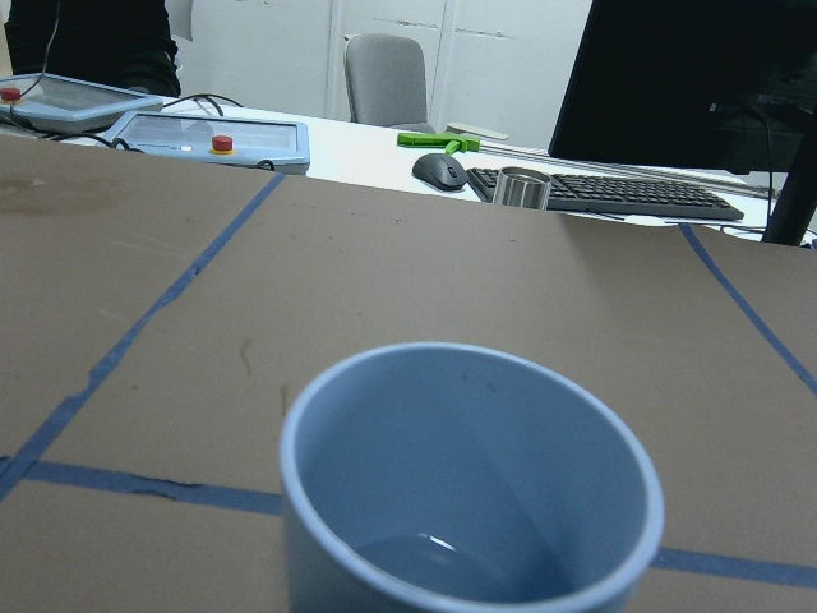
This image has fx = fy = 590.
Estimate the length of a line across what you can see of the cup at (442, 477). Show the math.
True size ≈ 8.1 cm
Opposite edges: (282, 477), (656, 477)
Size in the image = 656 − 282 = 374 px
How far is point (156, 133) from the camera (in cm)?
89.9
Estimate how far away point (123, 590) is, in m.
0.197
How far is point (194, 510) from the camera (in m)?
0.228
